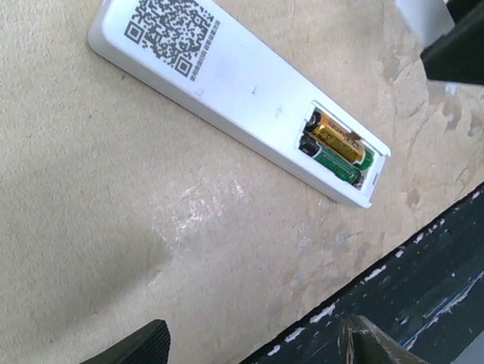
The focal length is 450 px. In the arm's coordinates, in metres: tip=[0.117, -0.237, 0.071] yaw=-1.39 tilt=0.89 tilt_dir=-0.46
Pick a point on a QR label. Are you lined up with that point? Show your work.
QR label: pixel (171, 28)
Where the gripper would land if lowered vertically: (179, 283)
Error right in the picture ~ -0.011 m
Error up in the picture ~ 0.099 m
Picture right, in the arm's axes = (cos(yaw), sin(yaw)) = (cos(-1.39), sin(-1.39)) = (0.180, -0.984)
Picture up, in the arm's axes = (-sin(yaw), cos(yaw)) = (0.984, 0.180)
Move = error right * picture right + error up * picture up = -0.011 * (0.180, -0.984) + 0.099 * (0.984, 0.180) = (0.095, 0.029) m
Goal = tip + move = (0.117, -0.237) + (0.095, 0.029) = (0.212, -0.208) m
Length of the move = sqrt(0.095**2 + 0.029**2) = 0.099 m
Lined up (within 0.02 m)? 0.099 >= 0.02, so no
